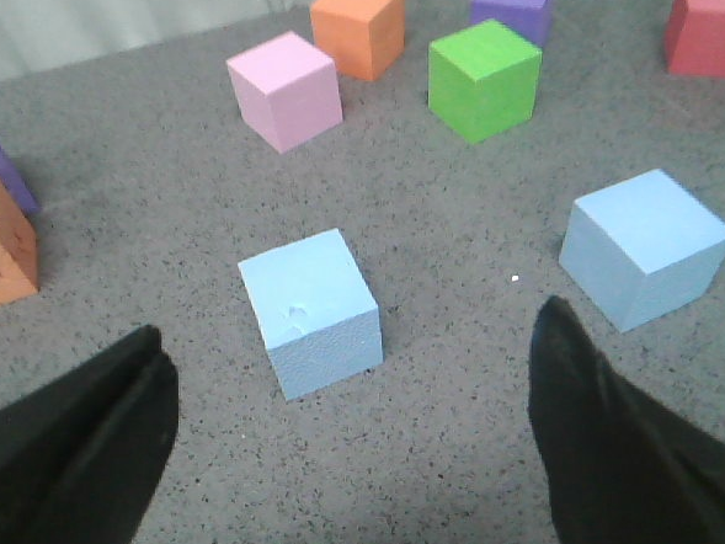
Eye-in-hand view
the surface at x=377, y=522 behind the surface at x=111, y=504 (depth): 217mm.
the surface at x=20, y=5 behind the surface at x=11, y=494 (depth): 474mm.
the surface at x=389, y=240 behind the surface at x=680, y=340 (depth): 64mm.
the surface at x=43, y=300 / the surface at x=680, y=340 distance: 395mm.
